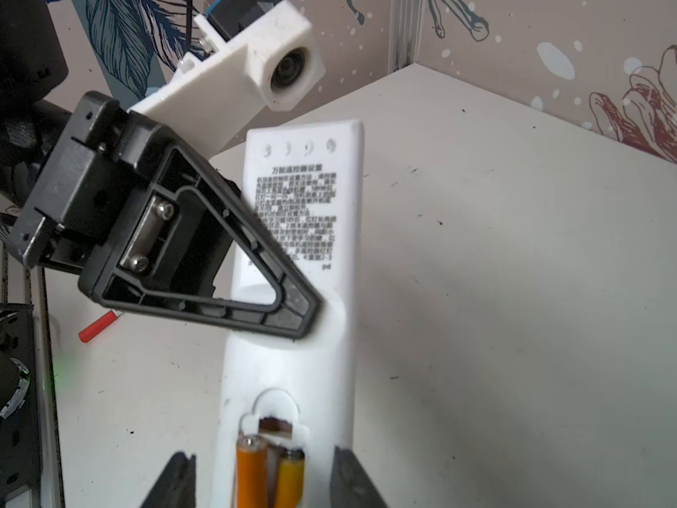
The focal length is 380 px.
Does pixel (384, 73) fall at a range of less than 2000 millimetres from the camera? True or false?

true

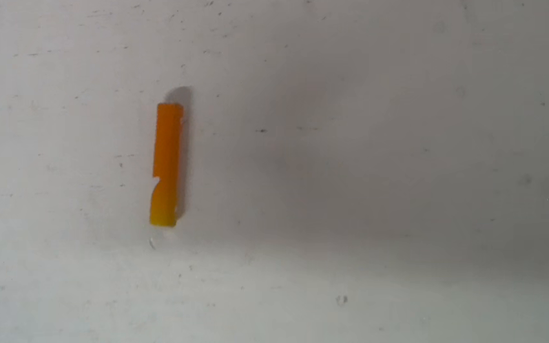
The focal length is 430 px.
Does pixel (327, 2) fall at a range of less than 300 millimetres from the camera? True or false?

true

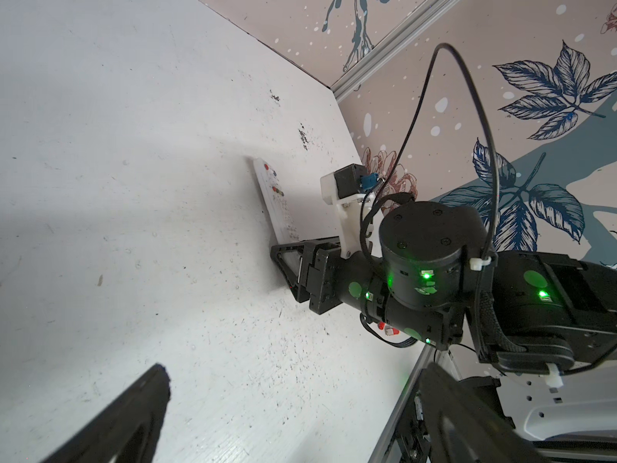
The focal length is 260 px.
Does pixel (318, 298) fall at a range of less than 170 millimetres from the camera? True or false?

false

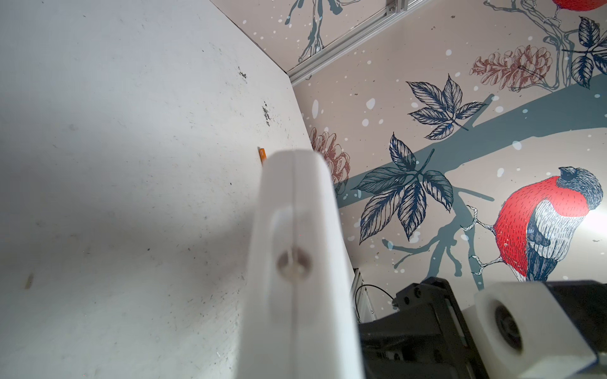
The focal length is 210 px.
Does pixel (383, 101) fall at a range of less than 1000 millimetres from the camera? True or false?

true

